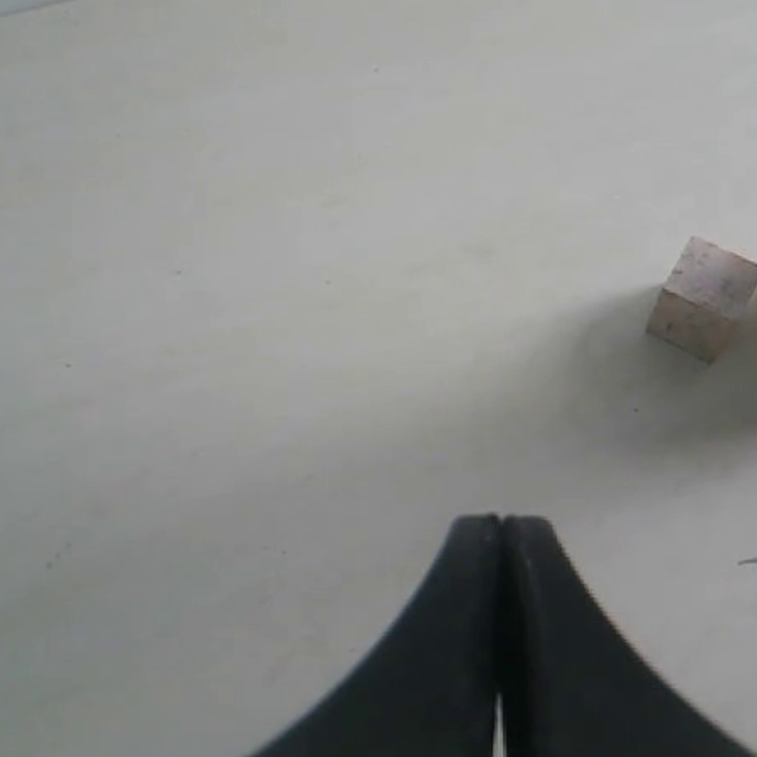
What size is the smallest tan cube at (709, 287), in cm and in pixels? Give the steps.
Physical size ≈ 5.3 cm
Opposite edges: (680, 346), (727, 251)
Size in the image = √((727 − 680)² + (346 − 251)²) = 106 px
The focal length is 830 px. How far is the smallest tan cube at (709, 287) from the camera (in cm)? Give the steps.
Depth = focal length × physical size / size in the image = 830 × 5.3 / 106 = 41.5 cm
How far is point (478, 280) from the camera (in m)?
0.444
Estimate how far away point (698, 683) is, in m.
0.352
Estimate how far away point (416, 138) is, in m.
0.490
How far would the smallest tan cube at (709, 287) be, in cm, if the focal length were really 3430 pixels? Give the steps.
Depth = focal length × physical size / size in the image = 3430 × 5.3 / 106 = 171.5 cm
